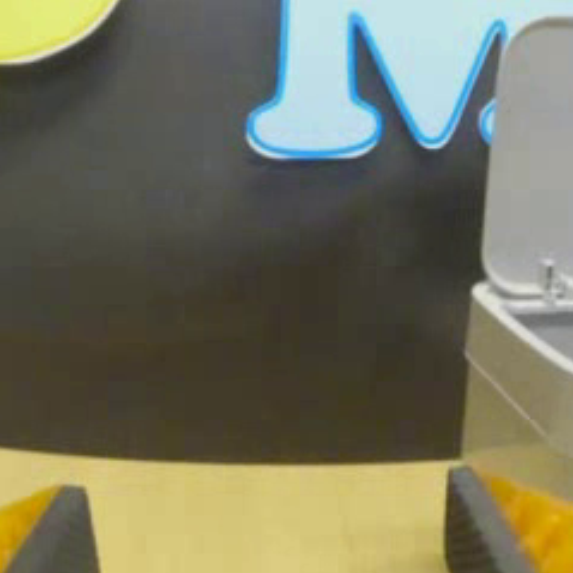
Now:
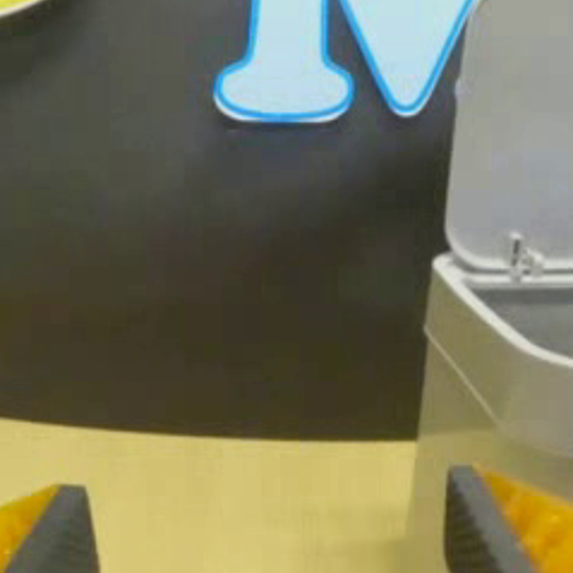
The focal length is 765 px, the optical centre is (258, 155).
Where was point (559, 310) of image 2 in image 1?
out of view
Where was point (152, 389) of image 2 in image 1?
[191, 420]
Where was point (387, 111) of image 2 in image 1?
[414, 145]
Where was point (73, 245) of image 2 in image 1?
[110, 282]
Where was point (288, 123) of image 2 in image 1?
[320, 159]
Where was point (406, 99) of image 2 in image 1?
[432, 132]
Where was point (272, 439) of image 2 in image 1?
[309, 465]
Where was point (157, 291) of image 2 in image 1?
[194, 324]
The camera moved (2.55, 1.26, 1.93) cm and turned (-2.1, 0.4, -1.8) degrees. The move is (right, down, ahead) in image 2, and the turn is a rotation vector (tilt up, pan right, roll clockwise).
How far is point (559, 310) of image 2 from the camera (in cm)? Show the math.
In image 1: out of view, so can't triangulate
Depth by eye ≈ 48.8 cm
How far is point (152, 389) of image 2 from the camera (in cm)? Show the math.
In image 1: (191, 420)
Lens distortion: too large to triangulate
Depth by eye ≈ 78.6 cm
